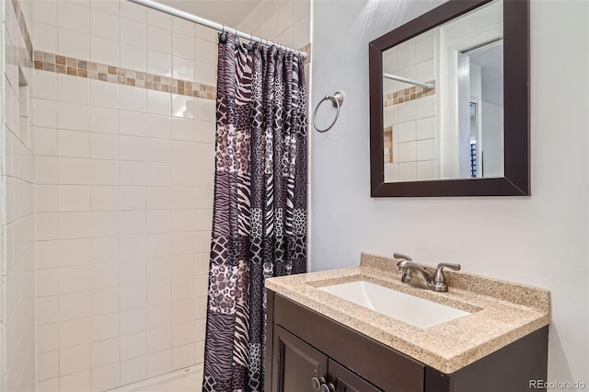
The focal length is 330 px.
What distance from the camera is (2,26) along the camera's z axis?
3.12 feet

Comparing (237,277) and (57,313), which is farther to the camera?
(57,313)

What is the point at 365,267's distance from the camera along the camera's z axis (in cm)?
144

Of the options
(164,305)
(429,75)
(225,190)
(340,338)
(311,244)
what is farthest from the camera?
(164,305)

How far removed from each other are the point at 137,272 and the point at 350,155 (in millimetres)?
1640

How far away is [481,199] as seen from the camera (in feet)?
3.45

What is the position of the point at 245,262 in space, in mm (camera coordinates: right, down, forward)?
(-232, 315, 1548)

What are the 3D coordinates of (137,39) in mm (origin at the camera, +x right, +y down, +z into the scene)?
(-1051, -1051, 2197)

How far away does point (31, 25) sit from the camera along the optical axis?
6.09 feet

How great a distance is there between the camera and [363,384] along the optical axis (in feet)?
2.70

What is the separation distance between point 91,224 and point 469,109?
2.15 meters

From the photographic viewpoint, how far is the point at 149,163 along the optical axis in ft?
7.37

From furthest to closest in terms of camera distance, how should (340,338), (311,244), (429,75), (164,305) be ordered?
(164,305) → (311,244) → (429,75) → (340,338)

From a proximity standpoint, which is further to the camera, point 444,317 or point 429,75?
point 429,75

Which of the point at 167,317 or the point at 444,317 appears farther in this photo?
the point at 167,317

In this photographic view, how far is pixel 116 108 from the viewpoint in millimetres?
2135

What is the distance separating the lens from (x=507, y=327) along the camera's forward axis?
792 millimetres

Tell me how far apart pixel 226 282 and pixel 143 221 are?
1064 millimetres

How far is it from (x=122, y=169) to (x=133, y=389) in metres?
1.45

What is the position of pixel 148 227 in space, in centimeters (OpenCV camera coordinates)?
(-100, 22, 225)

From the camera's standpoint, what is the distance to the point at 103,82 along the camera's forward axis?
6.88 ft

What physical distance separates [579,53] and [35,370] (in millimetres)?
2831

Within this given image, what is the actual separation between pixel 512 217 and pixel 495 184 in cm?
11
